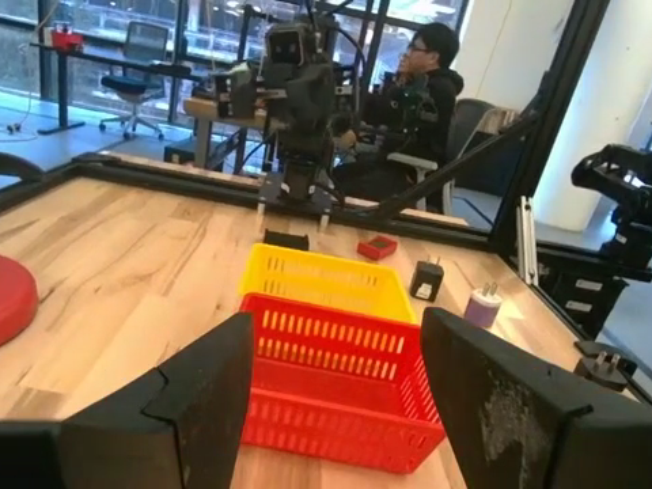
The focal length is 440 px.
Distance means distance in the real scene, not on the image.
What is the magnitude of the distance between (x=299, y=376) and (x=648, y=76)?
14.437ft

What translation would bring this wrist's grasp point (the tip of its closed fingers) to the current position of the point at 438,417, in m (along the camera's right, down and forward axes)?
(0.069, 0.094, 0.182)

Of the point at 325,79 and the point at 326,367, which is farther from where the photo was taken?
the point at 325,79

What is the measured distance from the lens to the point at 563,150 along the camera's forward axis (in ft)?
12.537

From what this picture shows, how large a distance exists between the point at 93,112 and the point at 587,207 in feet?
15.670

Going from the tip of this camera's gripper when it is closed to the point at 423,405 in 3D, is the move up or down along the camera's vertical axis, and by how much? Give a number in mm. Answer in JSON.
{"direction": "down", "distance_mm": 95}

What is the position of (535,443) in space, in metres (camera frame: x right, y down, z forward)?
(0.030, 0.029, 0.064)

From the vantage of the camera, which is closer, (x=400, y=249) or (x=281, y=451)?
(x=281, y=451)

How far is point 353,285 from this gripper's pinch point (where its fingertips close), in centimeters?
36.1

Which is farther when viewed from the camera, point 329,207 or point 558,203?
point 558,203

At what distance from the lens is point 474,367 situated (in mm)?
81

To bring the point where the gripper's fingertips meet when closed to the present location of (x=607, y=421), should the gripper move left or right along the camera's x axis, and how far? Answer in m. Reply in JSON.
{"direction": "right", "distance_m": 0.032}

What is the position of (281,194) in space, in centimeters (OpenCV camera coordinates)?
(-7.5, -8.3, 73.9)

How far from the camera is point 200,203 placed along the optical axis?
27.82 inches

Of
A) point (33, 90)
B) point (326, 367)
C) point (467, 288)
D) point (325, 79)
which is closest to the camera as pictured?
point (326, 367)

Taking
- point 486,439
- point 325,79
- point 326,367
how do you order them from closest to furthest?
1. point 486,439
2. point 326,367
3. point 325,79

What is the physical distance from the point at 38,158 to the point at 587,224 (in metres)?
4.621

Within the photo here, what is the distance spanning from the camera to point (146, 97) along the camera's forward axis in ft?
13.743

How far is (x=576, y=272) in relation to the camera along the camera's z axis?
786 millimetres

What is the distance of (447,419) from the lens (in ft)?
0.302

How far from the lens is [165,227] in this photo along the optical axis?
589 millimetres

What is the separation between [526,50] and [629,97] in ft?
3.004

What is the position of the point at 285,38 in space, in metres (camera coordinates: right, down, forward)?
(-0.050, -0.252, 0.536)

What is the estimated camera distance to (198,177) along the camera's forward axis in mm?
776

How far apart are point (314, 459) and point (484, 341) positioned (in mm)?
241

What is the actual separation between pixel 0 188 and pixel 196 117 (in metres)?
1.433

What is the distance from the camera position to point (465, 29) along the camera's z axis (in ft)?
11.741
